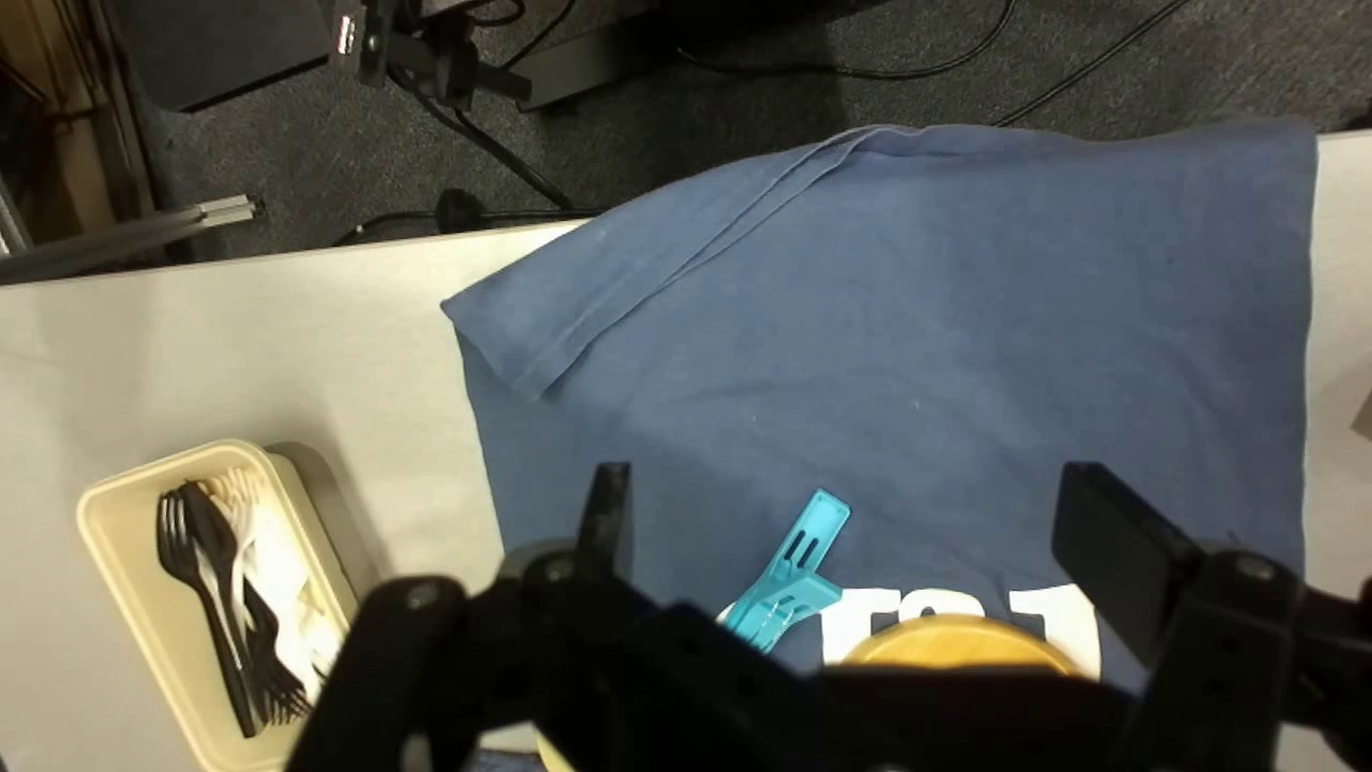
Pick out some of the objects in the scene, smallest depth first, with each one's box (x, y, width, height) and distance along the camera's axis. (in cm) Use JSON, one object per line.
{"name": "blue t-shirt", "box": [443, 121, 872, 566], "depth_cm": 41.9}
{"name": "turquoise plastic clip", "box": [724, 489, 127, 164], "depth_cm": 44.0}
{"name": "yellow round object", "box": [844, 614, 235, 62], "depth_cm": 44.8}
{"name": "cream plastic tray", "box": [77, 440, 280, 332], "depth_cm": 51.1}
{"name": "black plastic fork", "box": [155, 492, 103, 246], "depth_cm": 52.8}
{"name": "black plastic fork", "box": [243, 580, 68, 144], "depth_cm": 55.0}

